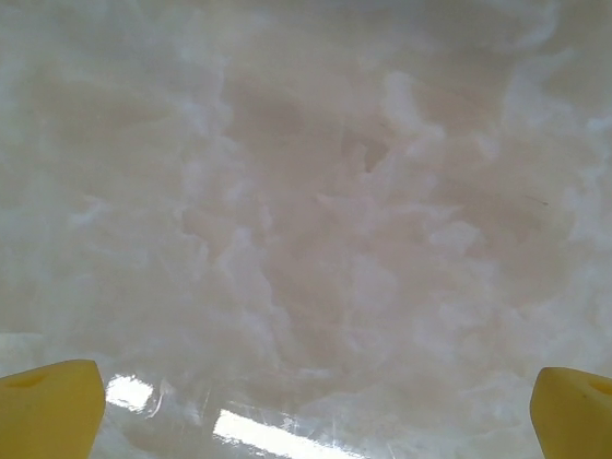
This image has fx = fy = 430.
By my estimate, the point at [552, 131] is 18 cm from the camera.
By my estimate, the point at [319, 127] is 17 cm from the camera.
By my estimate, the point at [249, 86] is 17 cm from the camera.
